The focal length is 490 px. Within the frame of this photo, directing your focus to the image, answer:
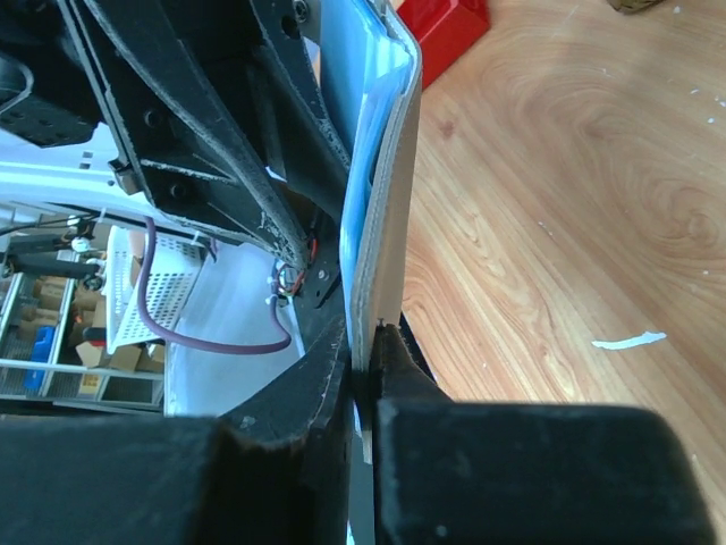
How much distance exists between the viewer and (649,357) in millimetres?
203

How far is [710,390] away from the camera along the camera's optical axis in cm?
18.1

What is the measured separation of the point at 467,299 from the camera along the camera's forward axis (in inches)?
11.98

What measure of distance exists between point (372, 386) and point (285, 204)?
8.6 cm

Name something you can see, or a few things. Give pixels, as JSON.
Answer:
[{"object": "card holder", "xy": [386, 217]}]

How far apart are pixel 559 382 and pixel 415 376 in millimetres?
168

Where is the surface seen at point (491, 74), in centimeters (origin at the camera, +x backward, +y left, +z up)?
(-33.1, -8.9, 13.7)

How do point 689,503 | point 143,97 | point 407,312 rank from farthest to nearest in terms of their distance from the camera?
point 407,312, point 143,97, point 689,503

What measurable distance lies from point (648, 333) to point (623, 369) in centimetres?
2.0

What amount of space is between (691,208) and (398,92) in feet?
0.52

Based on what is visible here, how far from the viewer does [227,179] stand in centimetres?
17.4

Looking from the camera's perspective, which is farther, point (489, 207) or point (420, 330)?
point (420, 330)

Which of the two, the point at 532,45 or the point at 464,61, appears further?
the point at 464,61

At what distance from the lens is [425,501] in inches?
1.19

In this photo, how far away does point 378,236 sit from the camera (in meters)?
0.11

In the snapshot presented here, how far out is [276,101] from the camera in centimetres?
18.4

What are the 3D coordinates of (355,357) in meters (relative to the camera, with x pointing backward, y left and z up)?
(-0.107, 0.001, -0.019)

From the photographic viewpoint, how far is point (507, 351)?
26.9 cm
